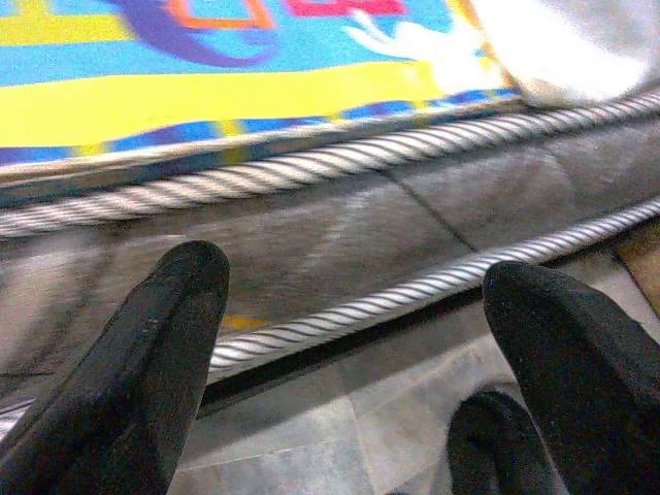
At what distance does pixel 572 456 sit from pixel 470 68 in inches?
4.96

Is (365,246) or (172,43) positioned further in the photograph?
(365,246)

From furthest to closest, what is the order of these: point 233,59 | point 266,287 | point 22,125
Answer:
point 266,287, point 233,59, point 22,125

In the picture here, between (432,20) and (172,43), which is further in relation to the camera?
(432,20)

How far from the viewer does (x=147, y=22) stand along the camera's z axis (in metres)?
0.12

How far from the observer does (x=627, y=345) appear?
0.06 m

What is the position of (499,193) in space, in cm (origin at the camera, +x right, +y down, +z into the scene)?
(6.7, -2.1, 16.7)

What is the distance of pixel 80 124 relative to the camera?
10.2cm

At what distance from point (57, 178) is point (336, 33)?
9.4 cm

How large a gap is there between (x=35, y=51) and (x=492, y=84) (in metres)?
0.14

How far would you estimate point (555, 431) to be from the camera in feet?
0.24

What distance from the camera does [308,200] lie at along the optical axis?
127 mm

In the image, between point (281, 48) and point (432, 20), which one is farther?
point (432, 20)

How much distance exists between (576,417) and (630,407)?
0.039 feet

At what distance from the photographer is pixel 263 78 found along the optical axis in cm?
12.2

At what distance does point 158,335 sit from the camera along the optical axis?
0.06 m

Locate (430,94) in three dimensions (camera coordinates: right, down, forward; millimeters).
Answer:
(33, -50, 139)

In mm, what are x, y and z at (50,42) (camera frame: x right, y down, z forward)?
(-72, -52, 108)

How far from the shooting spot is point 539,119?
0.499 ft

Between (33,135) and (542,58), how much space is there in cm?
15.9

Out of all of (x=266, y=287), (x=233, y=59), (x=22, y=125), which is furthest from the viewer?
(x=266, y=287)

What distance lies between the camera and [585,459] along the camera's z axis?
0.216 ft

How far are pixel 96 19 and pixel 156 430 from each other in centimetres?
10.9
